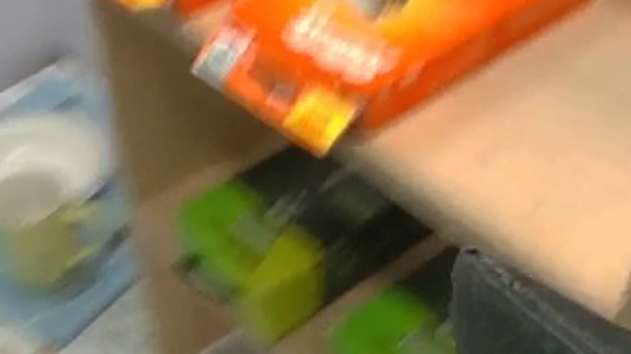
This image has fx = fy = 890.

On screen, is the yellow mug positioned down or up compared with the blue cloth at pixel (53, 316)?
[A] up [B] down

A

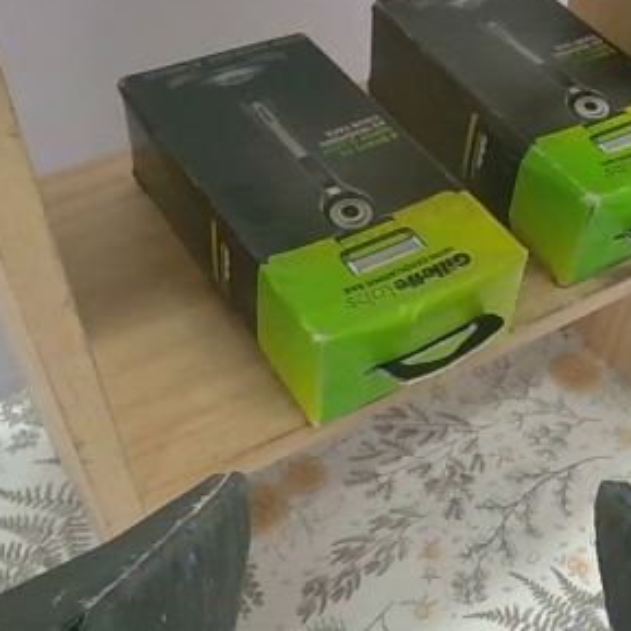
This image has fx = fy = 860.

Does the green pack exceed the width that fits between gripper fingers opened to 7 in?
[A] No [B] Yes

A

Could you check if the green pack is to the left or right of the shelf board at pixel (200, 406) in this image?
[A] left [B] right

B

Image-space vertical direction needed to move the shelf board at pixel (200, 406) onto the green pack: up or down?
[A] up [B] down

A

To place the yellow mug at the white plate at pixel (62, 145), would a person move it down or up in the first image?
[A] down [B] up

B

